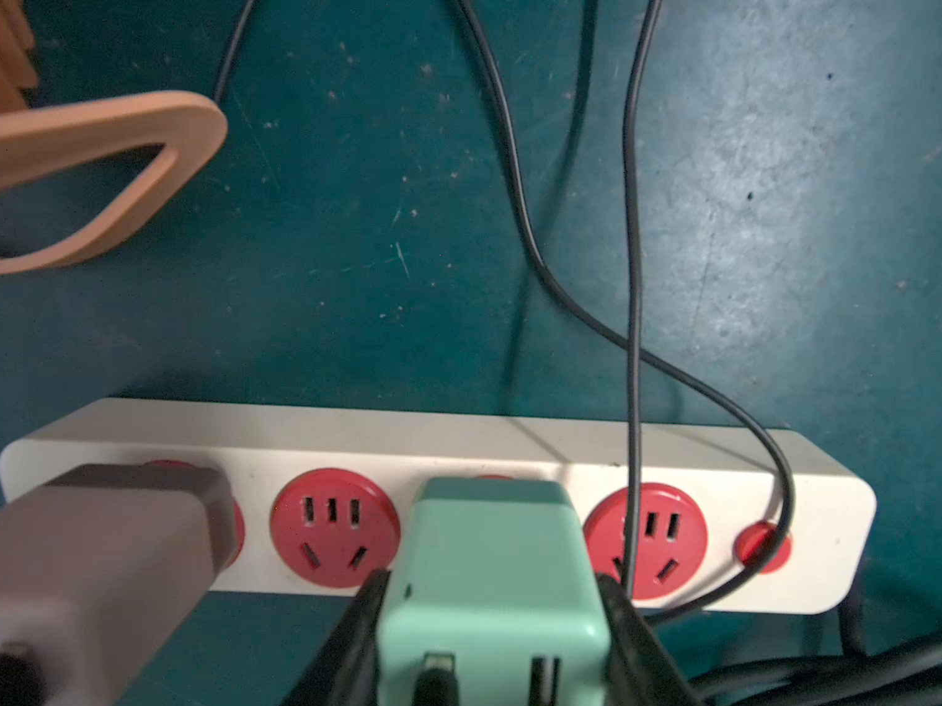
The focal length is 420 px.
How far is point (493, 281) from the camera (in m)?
0.121
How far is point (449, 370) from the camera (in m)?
0.128
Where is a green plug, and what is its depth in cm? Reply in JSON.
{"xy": [490, 566], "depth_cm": 7.8}
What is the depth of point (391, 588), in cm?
7.4
